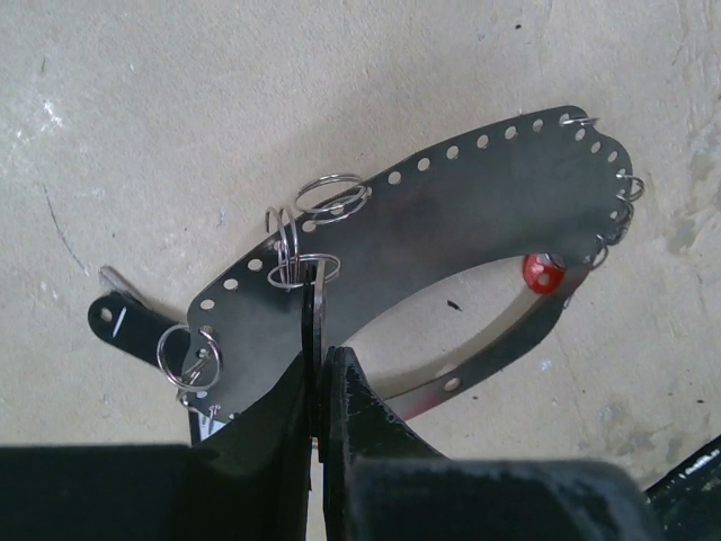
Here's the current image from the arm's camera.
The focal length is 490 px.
(1) Say whether the spot at (163, 311) sits closer to the lens than the spot at (571, 423) does.
Solution: yes
(2) What's the range from the camera to the spot at (296, 441) in m? No need to be exact.
Solution: 0.08 m
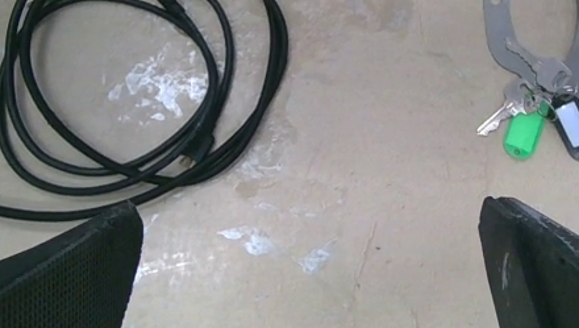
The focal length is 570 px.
(3) Say whether the spot at (62, 308) sits closer to the lens than the spot at (436, 79) does.
Solution: yes
(4) What's the range from the camera to the spot at (287, 38) in m? No need to be exact.
Solution: 0.38 m
